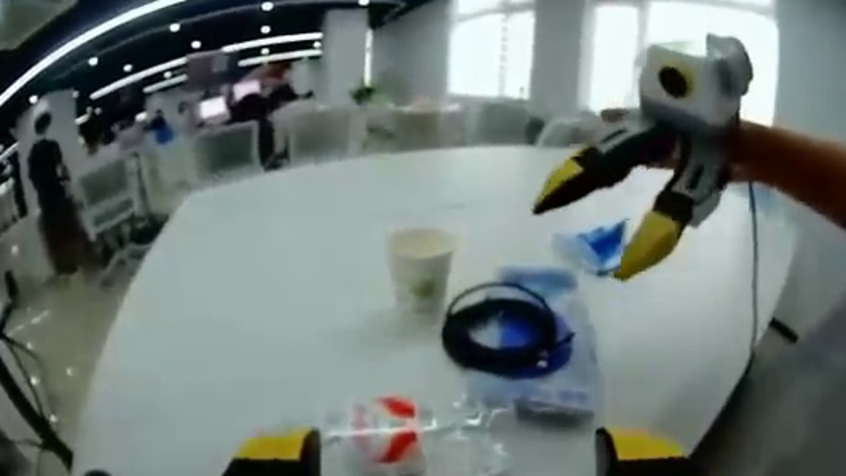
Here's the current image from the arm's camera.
Is the gripper opening of 3 centimetres too narrow to fit around the paper cup? Return JSON.
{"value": true}

Is the small blue packet on the right-hand or left-hand side of the paper cup in this picture? Return JSON.
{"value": "right"}

which direction in depth does the small blue packet travel to get to the paper cup: farther from the camera or closer to it? Return JSON.
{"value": "closer"}

